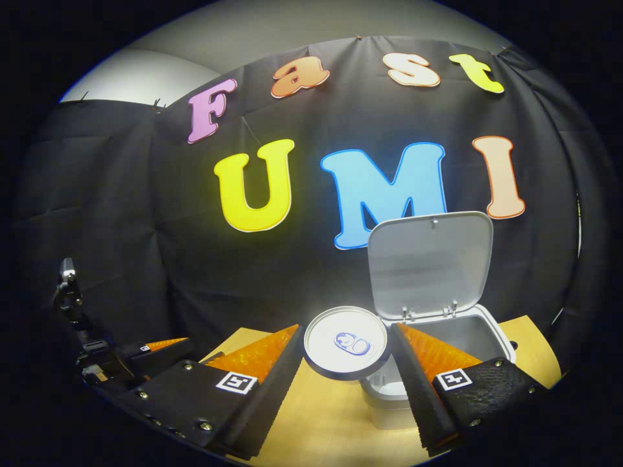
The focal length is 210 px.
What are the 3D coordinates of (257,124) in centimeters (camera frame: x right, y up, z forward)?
(-19.4, 39.9, 57.7)

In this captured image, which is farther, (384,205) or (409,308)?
(384,205)

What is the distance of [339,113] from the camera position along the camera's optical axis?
507 millimetres

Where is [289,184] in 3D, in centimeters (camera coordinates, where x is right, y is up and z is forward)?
(-6.5, 15.8, 57.6)

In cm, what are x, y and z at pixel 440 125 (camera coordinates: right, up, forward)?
(34.9, 36.1, 42.7)

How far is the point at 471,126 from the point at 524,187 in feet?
0.924

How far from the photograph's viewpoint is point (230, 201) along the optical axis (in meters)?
0.623

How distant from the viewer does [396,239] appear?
25.1 centimetres

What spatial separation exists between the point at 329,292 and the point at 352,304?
81 millimetres

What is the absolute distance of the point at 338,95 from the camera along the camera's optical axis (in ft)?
1.635

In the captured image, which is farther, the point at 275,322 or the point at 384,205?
the point at 275,322

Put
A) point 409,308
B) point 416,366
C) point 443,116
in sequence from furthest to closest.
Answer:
point 443,116 > point 409,308 > point 416,366

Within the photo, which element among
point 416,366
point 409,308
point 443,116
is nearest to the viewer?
point 416,366

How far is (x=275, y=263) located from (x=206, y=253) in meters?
0.301

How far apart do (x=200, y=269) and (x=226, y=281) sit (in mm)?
130

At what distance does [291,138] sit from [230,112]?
0.310 m

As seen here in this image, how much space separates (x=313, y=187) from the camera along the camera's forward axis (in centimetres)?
55.9

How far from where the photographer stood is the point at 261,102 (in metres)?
0.564

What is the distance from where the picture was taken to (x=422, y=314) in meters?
0.271

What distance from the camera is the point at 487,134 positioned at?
1.253 ft

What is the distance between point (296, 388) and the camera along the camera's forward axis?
0.383m

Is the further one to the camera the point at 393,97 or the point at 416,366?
the point at 393,97

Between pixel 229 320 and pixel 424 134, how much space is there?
1014 millimetres
